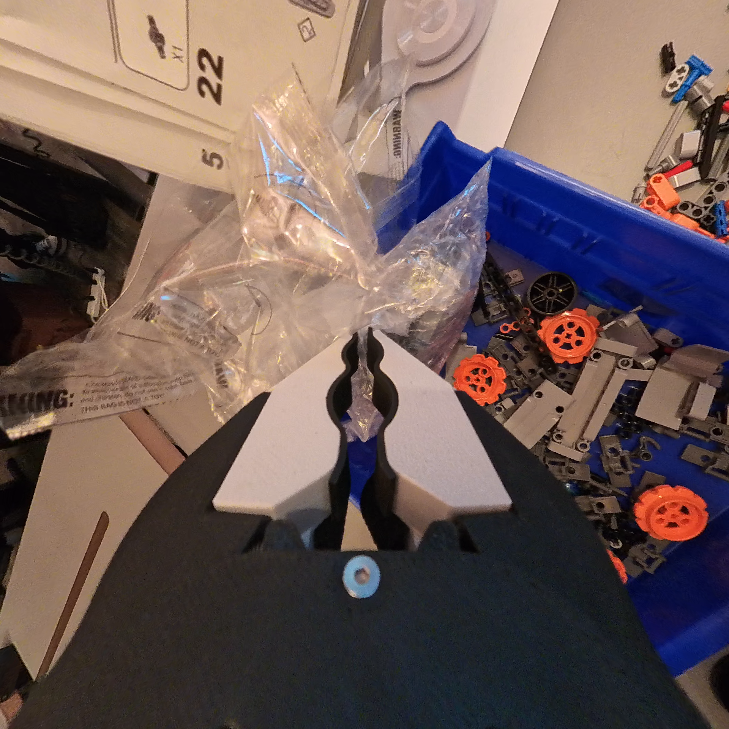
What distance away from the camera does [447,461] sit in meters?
0.073

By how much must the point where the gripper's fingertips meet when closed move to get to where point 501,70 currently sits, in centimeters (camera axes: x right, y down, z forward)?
(10.2, -20.4, 7.7)

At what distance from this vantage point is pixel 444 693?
0.038 m

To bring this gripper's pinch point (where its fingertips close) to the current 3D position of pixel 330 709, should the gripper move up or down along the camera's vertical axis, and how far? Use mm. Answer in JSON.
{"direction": "down", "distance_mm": 57}

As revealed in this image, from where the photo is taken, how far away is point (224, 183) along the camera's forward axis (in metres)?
0.143

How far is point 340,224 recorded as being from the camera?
0.131 metres

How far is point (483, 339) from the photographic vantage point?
25.3cm

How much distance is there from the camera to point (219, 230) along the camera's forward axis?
15.8 centimetres

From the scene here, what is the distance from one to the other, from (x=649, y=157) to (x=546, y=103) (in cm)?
8.0

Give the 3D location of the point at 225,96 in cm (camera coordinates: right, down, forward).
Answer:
(-5.5, -10.6, 12.1)

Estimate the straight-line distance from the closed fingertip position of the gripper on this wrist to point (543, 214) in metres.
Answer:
0.120

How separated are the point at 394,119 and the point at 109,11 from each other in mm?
106

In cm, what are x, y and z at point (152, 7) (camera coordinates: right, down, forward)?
(-7.2, -12.1, 10.3)

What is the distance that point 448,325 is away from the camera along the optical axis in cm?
14.6

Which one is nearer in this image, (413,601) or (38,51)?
(413,601)

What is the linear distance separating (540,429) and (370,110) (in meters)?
0.227

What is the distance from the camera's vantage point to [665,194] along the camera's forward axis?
19.7 centimetres

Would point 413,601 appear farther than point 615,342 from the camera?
No

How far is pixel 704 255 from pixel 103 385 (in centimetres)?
24.4

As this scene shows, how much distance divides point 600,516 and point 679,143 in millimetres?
254

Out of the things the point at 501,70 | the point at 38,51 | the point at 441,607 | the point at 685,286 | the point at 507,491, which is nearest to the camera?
the point at 441,607

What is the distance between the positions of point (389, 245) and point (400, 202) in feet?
0.071

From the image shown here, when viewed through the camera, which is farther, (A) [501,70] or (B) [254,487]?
(A) [501,70]

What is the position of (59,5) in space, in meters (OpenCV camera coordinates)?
(-0.099, -0.116, 0.099)

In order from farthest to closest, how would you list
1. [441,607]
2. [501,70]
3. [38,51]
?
[501,70] > [38,51] > [441,607]

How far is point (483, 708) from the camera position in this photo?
3.7cm

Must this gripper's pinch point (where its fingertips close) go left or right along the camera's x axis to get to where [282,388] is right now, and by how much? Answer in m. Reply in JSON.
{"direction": "left", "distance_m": 0.026}
